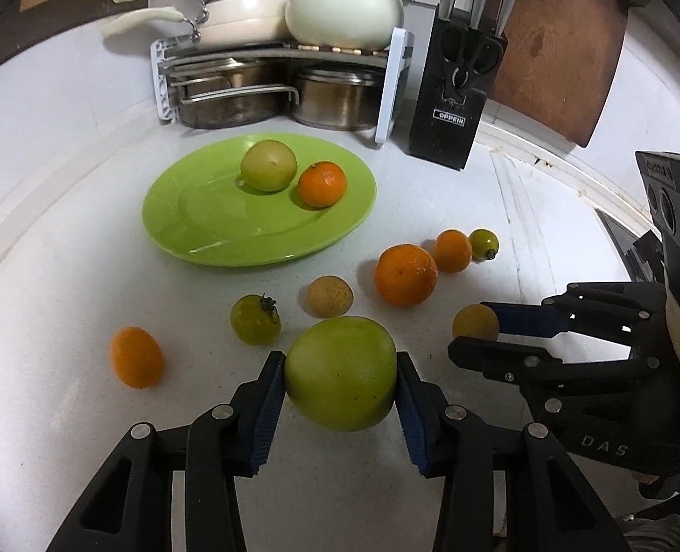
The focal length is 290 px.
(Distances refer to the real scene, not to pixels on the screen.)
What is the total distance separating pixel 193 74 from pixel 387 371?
43.2cm

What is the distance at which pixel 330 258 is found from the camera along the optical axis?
0.215 metres

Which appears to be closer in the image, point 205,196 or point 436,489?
point 436,489

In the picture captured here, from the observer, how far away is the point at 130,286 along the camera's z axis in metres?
0.178

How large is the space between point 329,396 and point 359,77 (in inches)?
15.18

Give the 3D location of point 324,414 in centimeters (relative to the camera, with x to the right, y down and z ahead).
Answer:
(-0.6, 5.1, 9.7)

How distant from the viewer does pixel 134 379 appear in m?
0.119

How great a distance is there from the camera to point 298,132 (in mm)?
379

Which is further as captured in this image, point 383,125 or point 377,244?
point 383,125

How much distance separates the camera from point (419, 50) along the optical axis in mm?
380

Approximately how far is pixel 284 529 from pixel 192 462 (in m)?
0.088

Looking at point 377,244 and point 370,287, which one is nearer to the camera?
point 370,287

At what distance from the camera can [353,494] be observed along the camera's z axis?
0.367 ft

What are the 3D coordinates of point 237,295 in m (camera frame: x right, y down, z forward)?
(-0.069, 0.013, 0.185)

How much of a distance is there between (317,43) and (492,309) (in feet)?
1.148

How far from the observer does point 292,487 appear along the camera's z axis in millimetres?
112

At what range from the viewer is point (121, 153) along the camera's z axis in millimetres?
330
